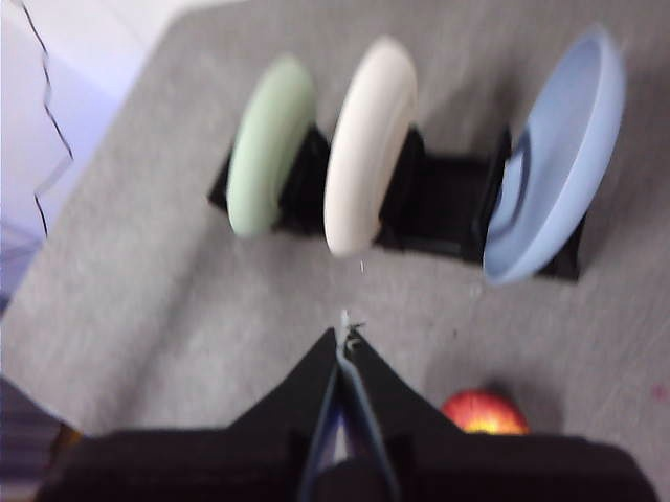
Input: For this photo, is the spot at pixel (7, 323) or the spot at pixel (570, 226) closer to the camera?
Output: That would be the spot at pixel (570, 226).
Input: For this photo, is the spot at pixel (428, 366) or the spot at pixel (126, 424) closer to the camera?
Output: That would be the spot at pixel (428, 366).
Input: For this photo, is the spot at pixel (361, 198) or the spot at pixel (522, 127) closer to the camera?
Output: That would be the spot at pixel (361, 198).
